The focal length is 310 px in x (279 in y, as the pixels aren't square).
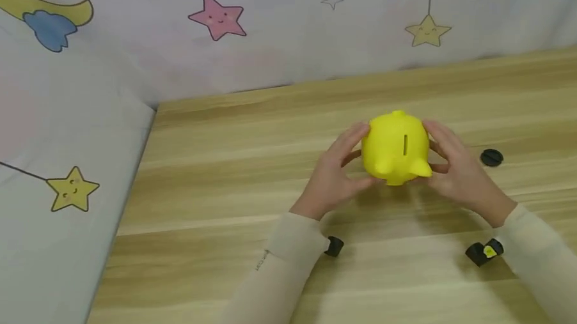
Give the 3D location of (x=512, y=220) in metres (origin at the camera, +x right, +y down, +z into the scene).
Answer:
(0.272, 0.080, 0.349)

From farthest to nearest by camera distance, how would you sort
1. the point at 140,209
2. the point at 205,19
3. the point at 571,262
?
the point at 140,209
the point at 205,19
the point at 571,262

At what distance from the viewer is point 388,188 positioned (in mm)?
539

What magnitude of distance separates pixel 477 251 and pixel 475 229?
8.5 cm

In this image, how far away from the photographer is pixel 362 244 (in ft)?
1.654

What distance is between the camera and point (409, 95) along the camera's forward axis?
1.972 ft

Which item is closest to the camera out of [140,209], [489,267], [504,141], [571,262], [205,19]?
[571,262]

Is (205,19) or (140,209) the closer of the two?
(205,19)

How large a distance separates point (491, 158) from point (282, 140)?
0.393 meters

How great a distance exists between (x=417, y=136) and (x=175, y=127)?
0.550 meters

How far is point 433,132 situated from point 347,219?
0.221 m

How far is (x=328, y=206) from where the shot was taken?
0.442 m

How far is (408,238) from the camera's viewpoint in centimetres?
48.7

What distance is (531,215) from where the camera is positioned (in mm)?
343

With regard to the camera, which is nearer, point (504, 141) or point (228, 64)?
point (504, 141)

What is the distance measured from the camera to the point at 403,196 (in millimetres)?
523

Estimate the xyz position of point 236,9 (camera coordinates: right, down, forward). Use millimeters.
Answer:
(-94, -312, 579)

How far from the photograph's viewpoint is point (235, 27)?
2.008 ft

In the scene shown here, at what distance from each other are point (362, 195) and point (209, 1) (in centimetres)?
47.1

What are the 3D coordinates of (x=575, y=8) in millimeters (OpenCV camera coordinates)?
(528, -316, 483)

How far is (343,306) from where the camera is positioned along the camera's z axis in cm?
46.8

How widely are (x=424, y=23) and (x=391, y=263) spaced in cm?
49.8
